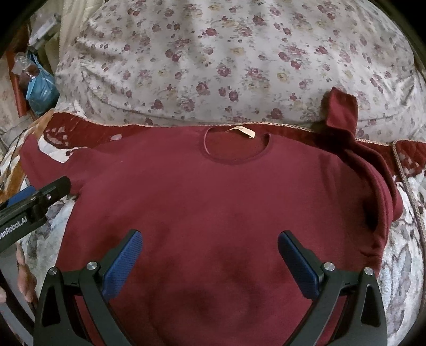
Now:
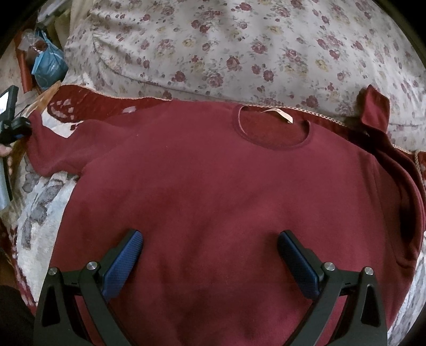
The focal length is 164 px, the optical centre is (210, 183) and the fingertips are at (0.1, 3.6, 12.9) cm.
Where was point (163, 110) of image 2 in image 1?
[143, 138]
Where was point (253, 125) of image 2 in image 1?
[216, 145]
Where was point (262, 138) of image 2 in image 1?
[222, 156]
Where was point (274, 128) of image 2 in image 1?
[235, 145]
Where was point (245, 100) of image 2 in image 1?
[215, 120]
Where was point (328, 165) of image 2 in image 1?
[282, 171]
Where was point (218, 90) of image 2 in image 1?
[191, 114]
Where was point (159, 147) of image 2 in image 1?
[139, 170]
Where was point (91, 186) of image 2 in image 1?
[88, 203]
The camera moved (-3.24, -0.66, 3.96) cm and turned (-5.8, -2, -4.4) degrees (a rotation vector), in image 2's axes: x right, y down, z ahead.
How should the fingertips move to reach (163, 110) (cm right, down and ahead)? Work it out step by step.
Match in image 1: (143, 138)
Lens distortion: too large to triangulate
Depth by eye ~ 22.5 cm
Right of the camera ~ -7.0 cm
Down from the camera ~ -11.1 cm
From the fingertips = (right, down, depth) - fingertips = (-7.0, -11.1, 22.5) - (0.1, 3.6, 12.9) = (-7.1, -14.7, 9.6) cm
Between the fingers? no
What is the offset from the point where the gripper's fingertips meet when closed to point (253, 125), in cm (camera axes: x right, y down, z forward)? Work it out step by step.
Match in image 1: (216, 145)
Lens distortion: too large to triangulate
Depth by eye ~ 19.8 cm
Right of the camera ~ 5.6 cm
Down from the camera ~ -7.5 cm
From the fingertips = (right, down, depth) - fingertips = (5.6, -7.5, 19.8) - (0.1, 3.6, 12.9) = (5.5, -11.1, 6.9) cm
Between the fingers? no
